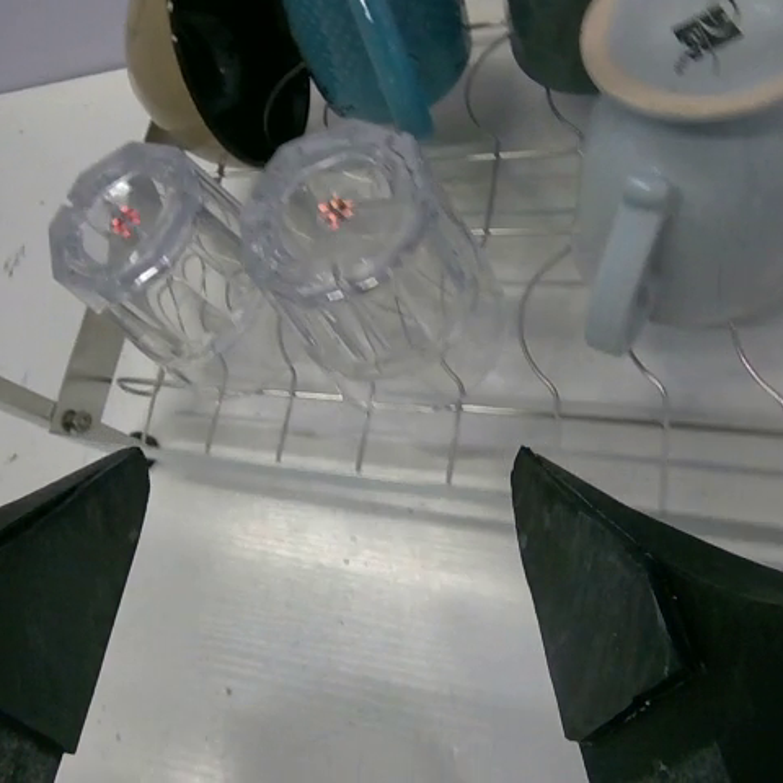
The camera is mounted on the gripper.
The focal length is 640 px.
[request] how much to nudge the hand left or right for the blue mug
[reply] 1.8 centimetres to the right
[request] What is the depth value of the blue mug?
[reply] about 25.2 centimetres
